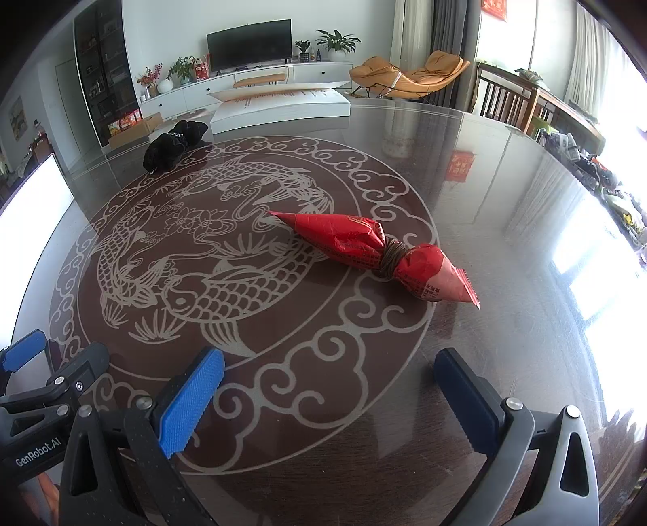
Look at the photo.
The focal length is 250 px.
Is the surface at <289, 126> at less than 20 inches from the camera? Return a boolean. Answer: true
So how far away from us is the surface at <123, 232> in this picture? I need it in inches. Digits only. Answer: 7
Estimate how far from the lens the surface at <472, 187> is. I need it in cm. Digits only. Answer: 21
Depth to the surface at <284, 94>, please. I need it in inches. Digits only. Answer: 13
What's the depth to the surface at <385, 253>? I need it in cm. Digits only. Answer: 13
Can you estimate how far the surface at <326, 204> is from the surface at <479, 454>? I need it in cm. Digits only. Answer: 19
